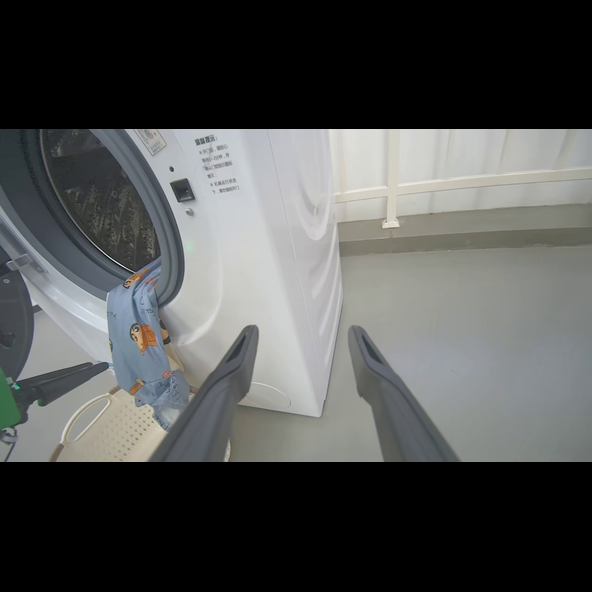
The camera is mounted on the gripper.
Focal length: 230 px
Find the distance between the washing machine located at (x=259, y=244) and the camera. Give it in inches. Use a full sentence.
The camera is separated from the washing machine located at (x=259, y=244) by 9.2 inches.

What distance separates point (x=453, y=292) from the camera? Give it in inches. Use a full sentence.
The distance between the lens and point (x=453, y=292) is 26.4 inches.

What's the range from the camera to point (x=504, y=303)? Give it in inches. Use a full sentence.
The photo places point (x=504, y=303) at a depth of 23.5 inches.

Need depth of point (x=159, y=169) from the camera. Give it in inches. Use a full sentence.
The distance between the lens and point (x=159, y=169) is 9.1 inches.

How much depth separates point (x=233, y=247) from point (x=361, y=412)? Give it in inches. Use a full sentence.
Depth-wise, point (x=361, y=412) exceeds point (x=233, y=247) by 8.3 inches.

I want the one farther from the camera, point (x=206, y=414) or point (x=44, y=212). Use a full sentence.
Comparing how far point (x=206, y=414) and point (x=44, y=212) are from the camera, the farther is point (x=44, y=212).

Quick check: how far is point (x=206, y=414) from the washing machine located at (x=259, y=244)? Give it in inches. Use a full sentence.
The washing machine located at (x=259, y=244) lies at a distance from point (x=206, y=414) of about 7.5 inches.

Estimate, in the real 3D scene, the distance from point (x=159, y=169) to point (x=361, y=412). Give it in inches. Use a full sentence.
A straight line from point (x=159, y=169) to point (x=361, y=412) would be 20.1 inches long.

